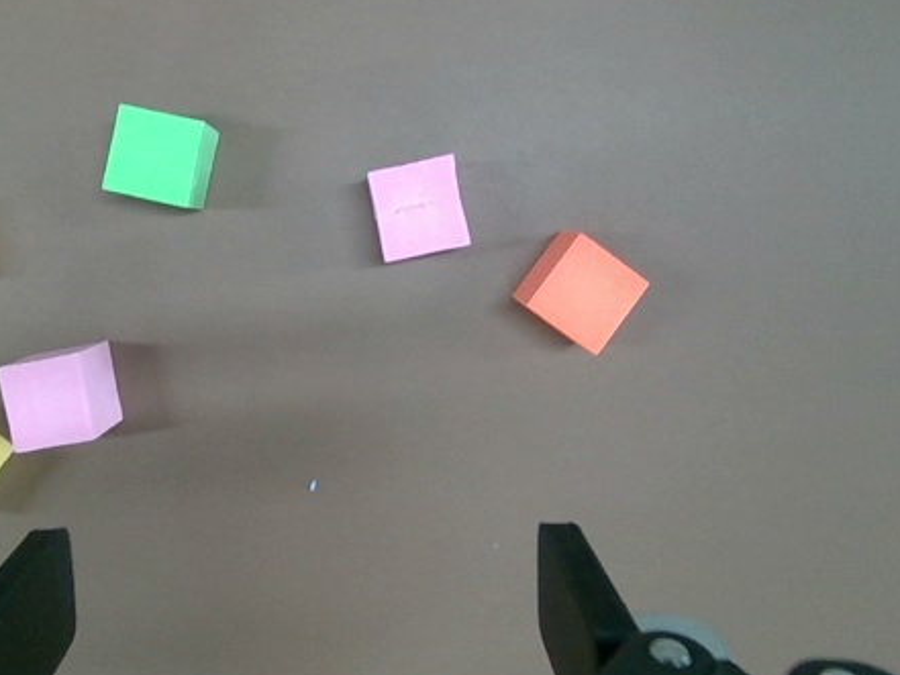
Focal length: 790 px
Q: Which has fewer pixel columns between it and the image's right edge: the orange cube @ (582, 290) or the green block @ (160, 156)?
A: The orange cube.
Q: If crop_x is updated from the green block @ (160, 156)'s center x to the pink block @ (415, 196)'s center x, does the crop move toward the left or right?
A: Right.
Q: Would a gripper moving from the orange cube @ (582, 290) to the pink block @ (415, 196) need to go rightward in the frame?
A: No.
